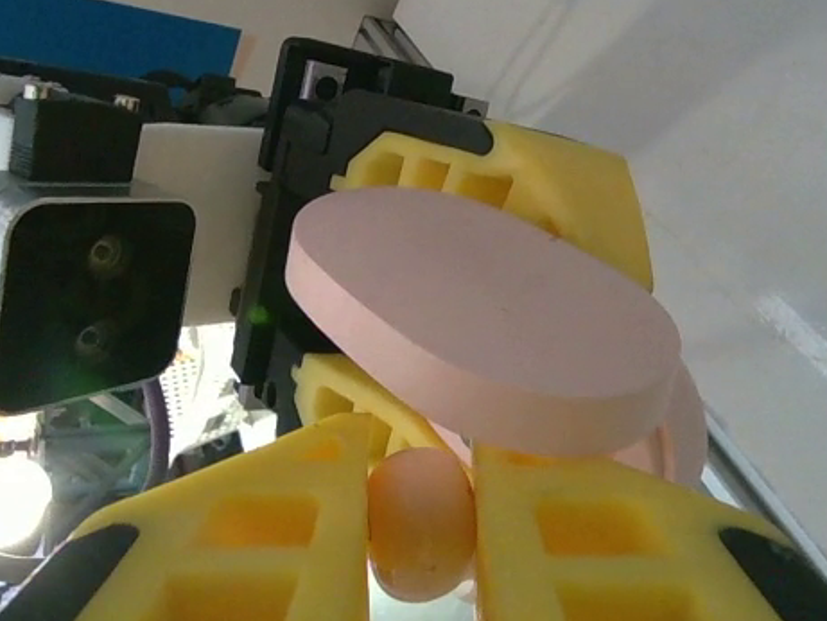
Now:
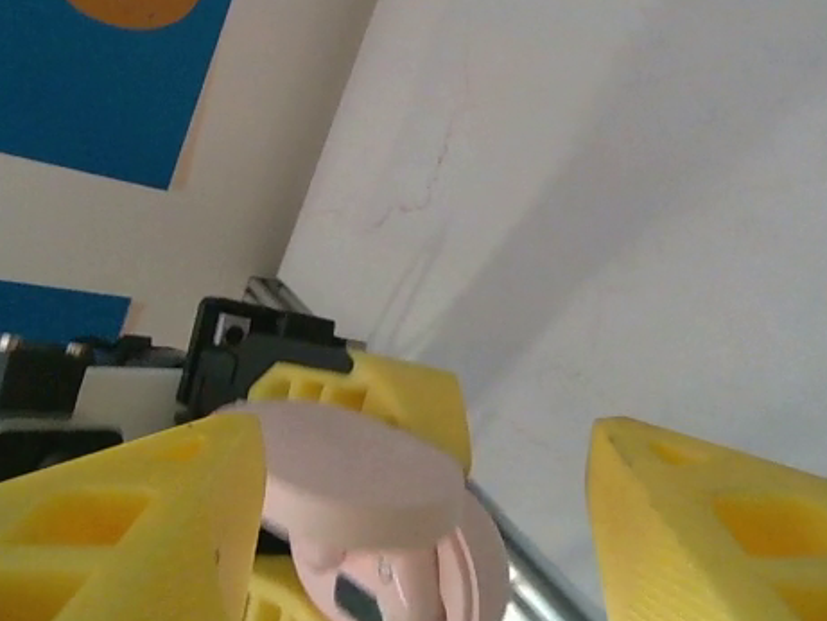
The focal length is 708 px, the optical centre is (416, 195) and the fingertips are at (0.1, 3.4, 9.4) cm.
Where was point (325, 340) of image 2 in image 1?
[442, 99]
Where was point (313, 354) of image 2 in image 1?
[433, 124]
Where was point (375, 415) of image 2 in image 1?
[524, 216]
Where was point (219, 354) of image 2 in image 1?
[308, 113]
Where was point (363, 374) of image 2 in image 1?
[506, 158]
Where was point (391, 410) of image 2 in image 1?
[549, 211]
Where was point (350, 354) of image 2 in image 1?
[488, 129]
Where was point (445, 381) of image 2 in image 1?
[617, 171]
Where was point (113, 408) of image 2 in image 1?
[180, 176]
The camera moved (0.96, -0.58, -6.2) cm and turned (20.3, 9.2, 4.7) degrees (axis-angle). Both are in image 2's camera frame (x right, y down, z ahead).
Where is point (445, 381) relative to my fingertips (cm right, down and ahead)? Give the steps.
Same point in image 1: (617, 171)
Lens distortion: small
With the camera's turn undone = (617, 171) rotated by (-20.3, -9.2, -4.7) degrees = (512, 414)
Parallax in x = 512 - 445 = 67 px
Pixels from centre = 512 - 416 = 96 px
Depth = (focal length × move right - pixels from centre × move ahead) / parallax = (708 × 0.96 - 96 × (-6.2)) / 67 = (679.68 - (-595.2)) / 67 = 1274.88 / 67 = 19.0 cm
Right of the camera = (x - centre x) × depth / focal length = (445 - 416) × 19.0 / 708 = 0.8 cm
Down from the camera = (y - centre y) × depth / focal length = (381 - 195) × 19.0 / 708 = 5.0 cm
From the fingertips = (right, down, depth) - fingertips = (0.8, 5.0, 19.0) - (0.1, 3.4, 9.4) = (0.7, 1.6, 9.6) cm
Would the fingertips close on that exact spot? no
